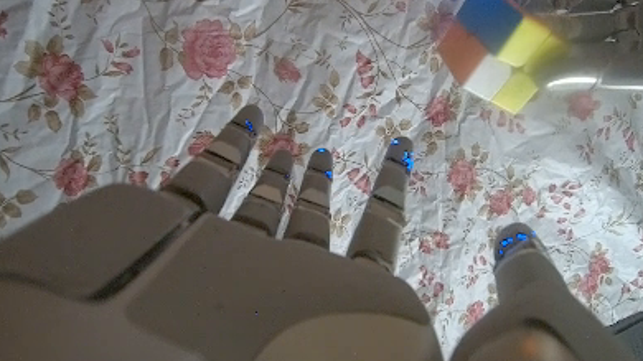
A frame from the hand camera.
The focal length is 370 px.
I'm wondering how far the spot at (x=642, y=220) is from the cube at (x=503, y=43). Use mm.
828 mm
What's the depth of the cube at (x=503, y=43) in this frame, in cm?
19.5 cm
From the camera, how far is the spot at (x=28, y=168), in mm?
528 mm
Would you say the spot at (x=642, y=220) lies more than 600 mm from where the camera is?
Yes
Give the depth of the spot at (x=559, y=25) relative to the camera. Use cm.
25.3 cm
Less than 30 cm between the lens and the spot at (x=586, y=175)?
No
